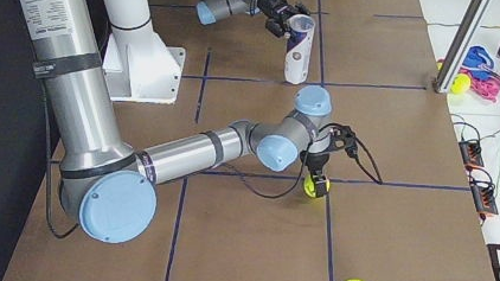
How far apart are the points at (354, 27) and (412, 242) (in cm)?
90.3
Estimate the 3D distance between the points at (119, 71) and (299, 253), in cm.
86.0
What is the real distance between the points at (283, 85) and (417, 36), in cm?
58.1
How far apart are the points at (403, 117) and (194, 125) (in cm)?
65.4
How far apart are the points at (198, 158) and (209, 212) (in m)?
0.291
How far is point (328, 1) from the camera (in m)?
1.736
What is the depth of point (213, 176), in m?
1.242
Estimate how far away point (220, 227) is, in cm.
114.7
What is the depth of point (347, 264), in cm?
108.5
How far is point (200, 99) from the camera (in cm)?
142.2
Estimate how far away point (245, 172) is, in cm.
125.3
